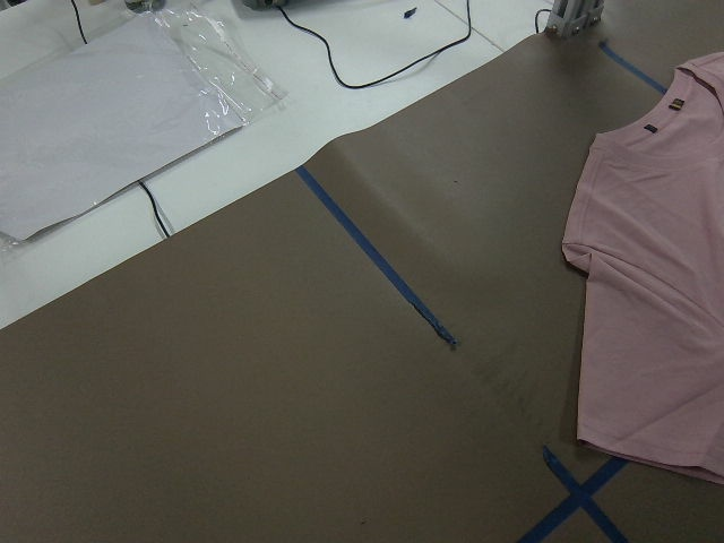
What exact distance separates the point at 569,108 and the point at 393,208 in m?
0.244

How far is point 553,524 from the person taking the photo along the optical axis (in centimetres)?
38.5

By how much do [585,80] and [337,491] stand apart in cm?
52.5

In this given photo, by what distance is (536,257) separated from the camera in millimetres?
498

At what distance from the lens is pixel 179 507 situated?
0.400 metres

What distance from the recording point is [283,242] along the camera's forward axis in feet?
1.690

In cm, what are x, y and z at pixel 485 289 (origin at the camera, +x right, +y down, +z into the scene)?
(11.3, 1.3, 48.2)

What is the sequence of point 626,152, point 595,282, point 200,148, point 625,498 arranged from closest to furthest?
point 625,498 → point 595,282 → point 626,152 → point 200,148

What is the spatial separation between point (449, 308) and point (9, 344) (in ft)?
1.304

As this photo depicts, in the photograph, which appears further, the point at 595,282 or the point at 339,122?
the point at 339,122

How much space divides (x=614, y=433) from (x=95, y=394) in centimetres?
42.7

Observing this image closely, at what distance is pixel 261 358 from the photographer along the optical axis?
45.7 centimetres

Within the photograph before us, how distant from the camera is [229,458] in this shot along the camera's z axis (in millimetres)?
417

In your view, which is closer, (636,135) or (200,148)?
(636,135)

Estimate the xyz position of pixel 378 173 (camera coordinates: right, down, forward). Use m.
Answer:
(0.017, -0.106, 0.554)

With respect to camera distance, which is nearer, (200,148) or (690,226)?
(690,226)

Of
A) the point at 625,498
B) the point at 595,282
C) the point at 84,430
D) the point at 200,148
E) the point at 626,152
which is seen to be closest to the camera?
the point at 625,498

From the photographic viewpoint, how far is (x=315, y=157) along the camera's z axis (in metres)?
0.567

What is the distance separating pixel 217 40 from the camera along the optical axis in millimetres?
832

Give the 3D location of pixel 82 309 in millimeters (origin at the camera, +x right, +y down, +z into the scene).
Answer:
(-260, 32, 487)

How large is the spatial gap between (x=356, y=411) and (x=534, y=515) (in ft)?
0.503

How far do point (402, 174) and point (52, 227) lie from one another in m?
0.448

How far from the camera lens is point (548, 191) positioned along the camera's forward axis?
21.08 inches
